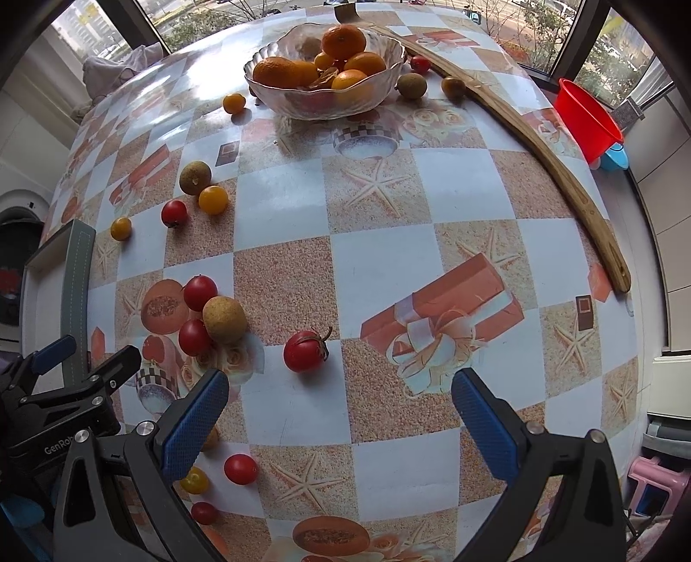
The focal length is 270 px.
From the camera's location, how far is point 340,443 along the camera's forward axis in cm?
14.1

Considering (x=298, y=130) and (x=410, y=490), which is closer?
(x=410, y=490)

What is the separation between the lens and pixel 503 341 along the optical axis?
0.461ft

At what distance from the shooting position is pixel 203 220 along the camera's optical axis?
0.581 ft

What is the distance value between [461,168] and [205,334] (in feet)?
0.680

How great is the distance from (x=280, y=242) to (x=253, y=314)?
0.049 m

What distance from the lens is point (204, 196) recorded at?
0.159 m

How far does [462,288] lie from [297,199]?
0.399 feet

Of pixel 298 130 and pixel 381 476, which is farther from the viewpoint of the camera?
pixel 298 130

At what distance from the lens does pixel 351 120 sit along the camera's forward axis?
7.09 inches

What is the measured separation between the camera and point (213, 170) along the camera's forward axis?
18.5 centimetres

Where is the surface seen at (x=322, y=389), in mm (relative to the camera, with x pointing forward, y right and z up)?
(148, -9, -54)

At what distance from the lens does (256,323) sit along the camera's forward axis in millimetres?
159

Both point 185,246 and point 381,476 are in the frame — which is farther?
point 185,246

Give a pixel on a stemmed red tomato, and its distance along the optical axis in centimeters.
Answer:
(304, 351), 13.2 centimeters

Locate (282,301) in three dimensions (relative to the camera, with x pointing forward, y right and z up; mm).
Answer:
(159, -34, -4)

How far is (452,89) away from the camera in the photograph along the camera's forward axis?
16.6 centimetres

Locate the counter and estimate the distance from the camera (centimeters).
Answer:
[380, 268], 15.7 centimeters

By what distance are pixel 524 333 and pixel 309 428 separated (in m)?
0.148

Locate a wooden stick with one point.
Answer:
[556,173]
